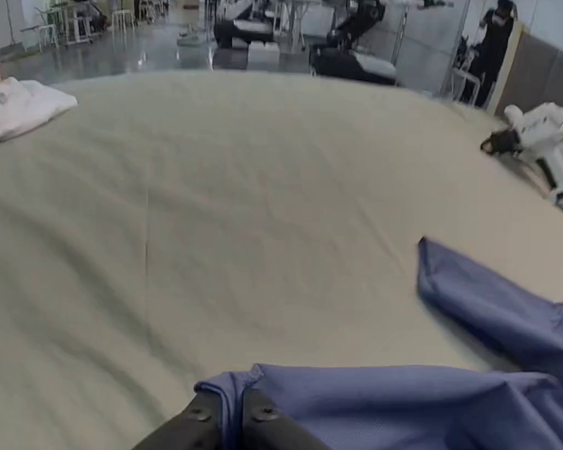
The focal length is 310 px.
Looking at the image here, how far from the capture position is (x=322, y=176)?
36.0 centimetres

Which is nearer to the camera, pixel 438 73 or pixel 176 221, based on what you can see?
pixel 176 221

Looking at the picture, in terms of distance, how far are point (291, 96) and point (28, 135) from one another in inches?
18.78

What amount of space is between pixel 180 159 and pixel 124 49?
414.4 cm

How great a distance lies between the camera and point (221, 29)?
322.8cm

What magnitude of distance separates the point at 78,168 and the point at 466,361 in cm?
43.4

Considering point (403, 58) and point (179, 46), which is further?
point (179, 46)

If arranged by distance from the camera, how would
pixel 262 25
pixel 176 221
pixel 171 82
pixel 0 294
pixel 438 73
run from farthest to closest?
pixel 262 25, pixel 438 73, pixel 171 82, pixel 176 221, pixel 0 294

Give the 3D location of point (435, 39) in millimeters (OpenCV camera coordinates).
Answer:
(1450, -1703, 2331)

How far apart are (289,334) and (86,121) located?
1.479 feet

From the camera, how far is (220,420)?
78mm

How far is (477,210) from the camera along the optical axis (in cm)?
38.4

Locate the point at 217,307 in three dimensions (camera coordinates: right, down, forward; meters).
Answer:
(-0.043, 0.056, 0.203)

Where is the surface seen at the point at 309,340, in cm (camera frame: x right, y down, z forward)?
(2.0, 7.6, 19.7)

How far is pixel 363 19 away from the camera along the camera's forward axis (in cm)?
211.4

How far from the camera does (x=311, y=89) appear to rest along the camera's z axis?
0.653 meters

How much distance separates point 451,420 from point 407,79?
341.6 cm

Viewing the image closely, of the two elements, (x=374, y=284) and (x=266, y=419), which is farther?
(x=374, y=284)

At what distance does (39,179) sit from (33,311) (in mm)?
196

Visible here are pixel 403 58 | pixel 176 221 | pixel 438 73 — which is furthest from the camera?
pixel 403 58

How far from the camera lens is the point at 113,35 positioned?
419.3 centimetres

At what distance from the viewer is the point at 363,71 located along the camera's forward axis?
220.4 centimetres

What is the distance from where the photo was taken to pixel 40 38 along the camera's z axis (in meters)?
3.735
